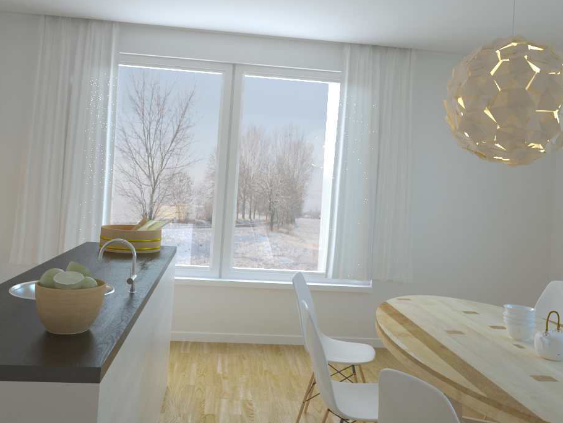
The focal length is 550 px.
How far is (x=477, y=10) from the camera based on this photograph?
370 cm

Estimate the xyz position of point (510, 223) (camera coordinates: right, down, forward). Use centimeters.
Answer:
(213, 11, 513)

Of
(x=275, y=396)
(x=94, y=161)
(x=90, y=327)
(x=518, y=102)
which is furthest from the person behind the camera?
(x=94, y=161)

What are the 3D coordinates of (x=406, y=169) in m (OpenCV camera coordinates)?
(1.13, -0.38, 4.93)

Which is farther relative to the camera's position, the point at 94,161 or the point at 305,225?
the point at 305,225

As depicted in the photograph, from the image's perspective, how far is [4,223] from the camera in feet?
15.2

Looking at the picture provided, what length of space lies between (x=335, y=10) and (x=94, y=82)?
212 cm

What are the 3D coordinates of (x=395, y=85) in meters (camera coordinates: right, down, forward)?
(1.03, -1.13, 4.87)

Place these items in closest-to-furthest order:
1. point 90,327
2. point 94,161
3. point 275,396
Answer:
point 90,327 < point 275,396 < point 94,161

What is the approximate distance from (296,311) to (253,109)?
1.84m

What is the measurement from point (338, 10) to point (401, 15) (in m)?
0.46

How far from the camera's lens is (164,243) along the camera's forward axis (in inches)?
192

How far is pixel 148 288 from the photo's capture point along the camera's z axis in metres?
2.37

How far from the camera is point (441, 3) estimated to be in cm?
359

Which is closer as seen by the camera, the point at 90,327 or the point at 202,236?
the point at 90,327

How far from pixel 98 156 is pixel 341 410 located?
10.3ft

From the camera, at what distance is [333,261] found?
4.87 m

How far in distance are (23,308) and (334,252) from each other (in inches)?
128

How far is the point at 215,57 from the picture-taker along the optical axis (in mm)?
4736

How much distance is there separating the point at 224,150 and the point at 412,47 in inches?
75.6

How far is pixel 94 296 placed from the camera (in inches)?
65.3

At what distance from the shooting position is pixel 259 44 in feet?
15.7

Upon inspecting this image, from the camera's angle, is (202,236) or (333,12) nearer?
(333,12)
